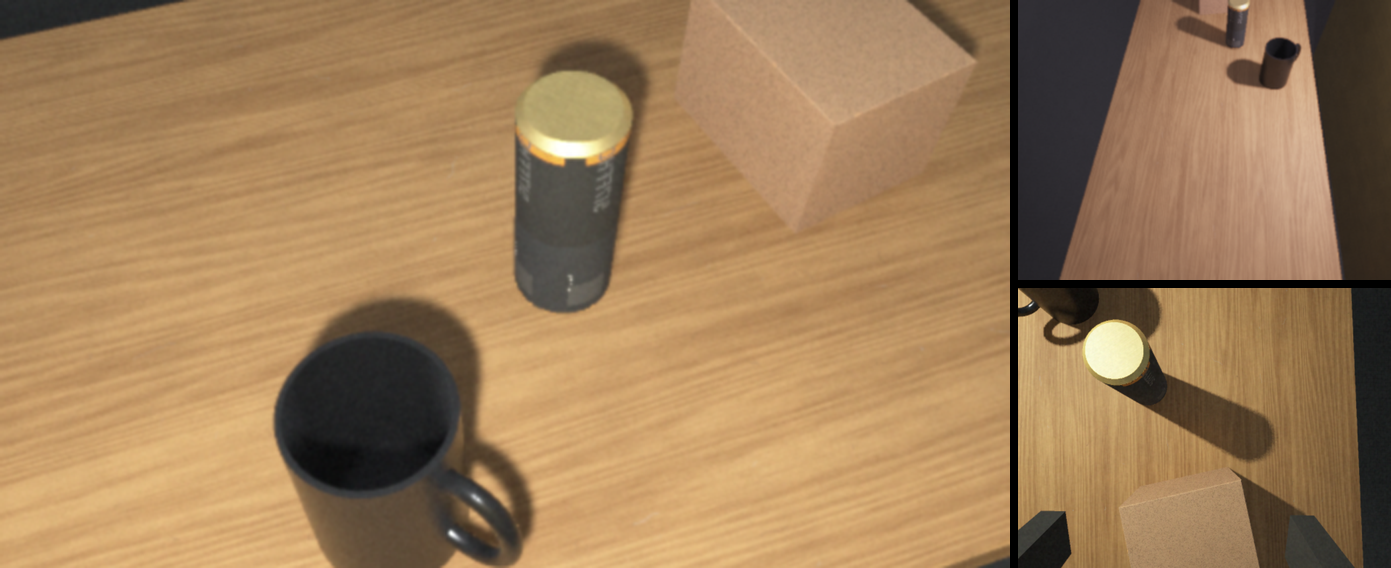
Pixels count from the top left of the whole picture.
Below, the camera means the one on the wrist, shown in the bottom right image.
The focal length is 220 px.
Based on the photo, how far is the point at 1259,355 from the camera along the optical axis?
31.9 cm

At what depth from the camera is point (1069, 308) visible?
0.896ft

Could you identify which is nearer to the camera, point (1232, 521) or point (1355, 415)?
point (1232, 521)

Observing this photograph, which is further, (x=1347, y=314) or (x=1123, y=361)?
(x=1347, y=314)

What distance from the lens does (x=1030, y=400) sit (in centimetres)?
30.0

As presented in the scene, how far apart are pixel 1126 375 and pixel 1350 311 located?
34.1 centimetres

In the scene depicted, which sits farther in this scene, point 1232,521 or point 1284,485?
point 1284,485

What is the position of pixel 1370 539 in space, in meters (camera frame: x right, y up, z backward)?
(0.801, -0.540, -1.078)

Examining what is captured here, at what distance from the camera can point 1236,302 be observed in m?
0.32

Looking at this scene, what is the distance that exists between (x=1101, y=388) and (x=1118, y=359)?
0.492ft

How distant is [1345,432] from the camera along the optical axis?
0.32m

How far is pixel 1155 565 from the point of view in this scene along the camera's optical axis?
215 millimetres

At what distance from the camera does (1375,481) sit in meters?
1.09

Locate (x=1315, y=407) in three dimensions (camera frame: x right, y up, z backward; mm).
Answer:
(159, 29, -321)

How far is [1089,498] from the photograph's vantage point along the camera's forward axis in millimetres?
301

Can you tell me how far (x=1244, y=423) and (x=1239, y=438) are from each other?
22mm

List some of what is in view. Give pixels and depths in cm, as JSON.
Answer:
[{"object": "can", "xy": [1124, 361], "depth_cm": 17.5}, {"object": "box", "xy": [1189, 523], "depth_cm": 21.8}]
